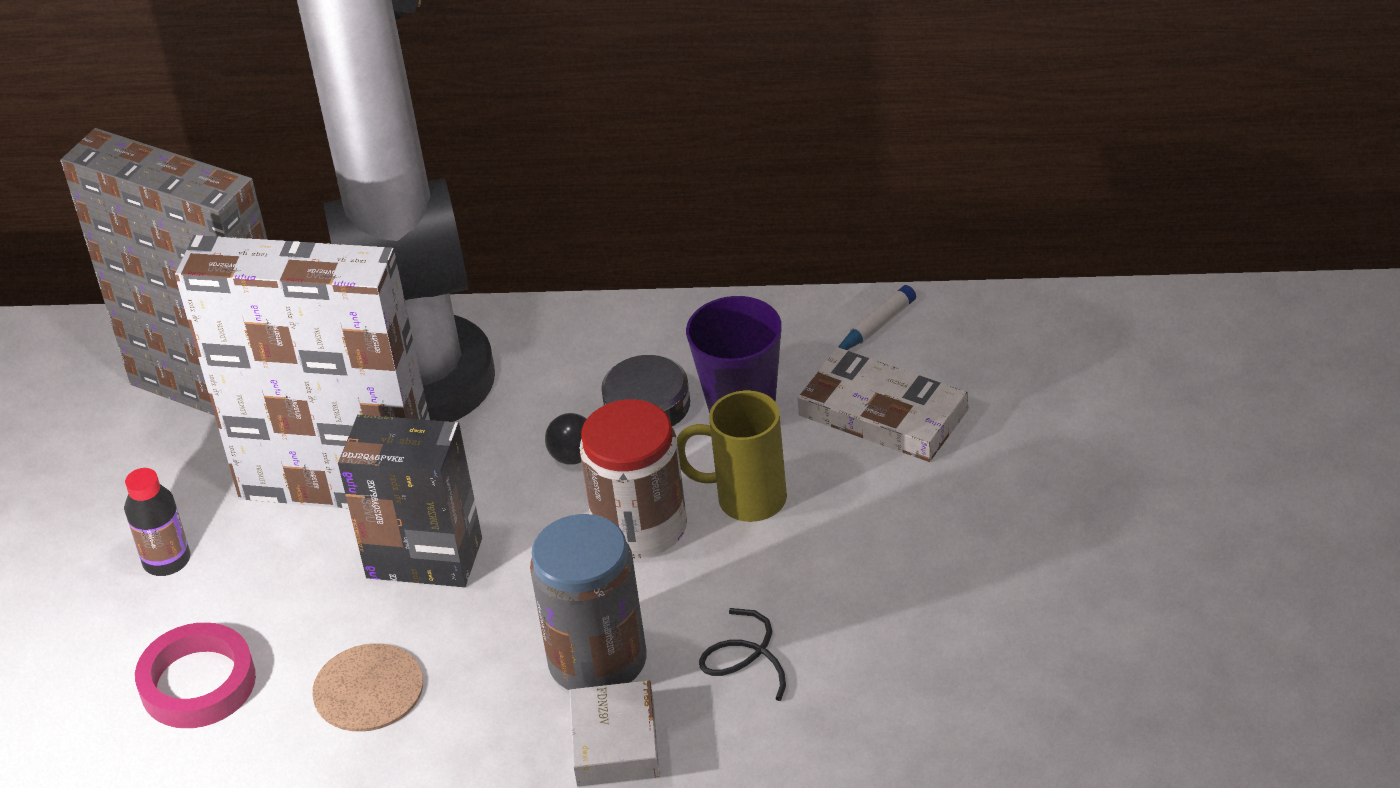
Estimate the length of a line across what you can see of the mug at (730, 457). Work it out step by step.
True size ≈ 11.8 cm
Edges: (725, 395), (736, 519)
Size in pixels = √((736 - 725)² + (519 - 395)²) = 124 px
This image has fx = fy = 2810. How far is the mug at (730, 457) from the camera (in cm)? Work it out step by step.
Depth = focal length × true size / size in pixels = 2810 × 11.8 / 124 = 267.4 cm
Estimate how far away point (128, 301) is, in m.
2.754
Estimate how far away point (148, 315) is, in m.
2.752
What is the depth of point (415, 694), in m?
2.519
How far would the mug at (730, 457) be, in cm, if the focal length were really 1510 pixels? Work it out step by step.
Depth = focal length × true size / size in pixels = 1510 × 11.8 / 124 = 143.7 cm
